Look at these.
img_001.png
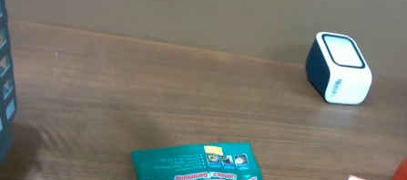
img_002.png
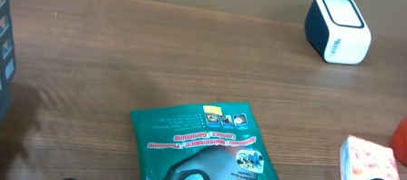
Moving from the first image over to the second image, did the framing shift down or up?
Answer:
down
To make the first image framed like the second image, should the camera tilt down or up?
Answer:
down
